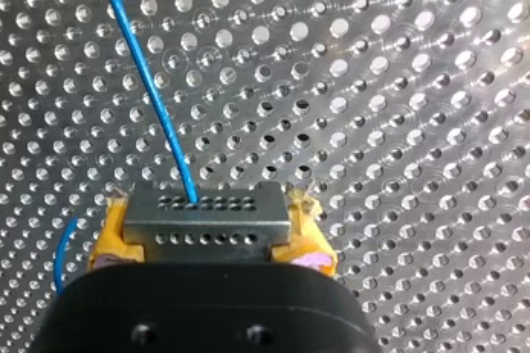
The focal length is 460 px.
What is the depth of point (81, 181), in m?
0.319
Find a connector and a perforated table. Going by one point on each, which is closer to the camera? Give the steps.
Connector: pixel (203, 208), depth ~ 12.4 cm
Perforated table: pixel (378, 115), depth ~ 24.9 cm
Depths: 12.4 < 24.9
Answer: connector
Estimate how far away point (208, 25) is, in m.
0.248
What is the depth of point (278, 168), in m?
0.279
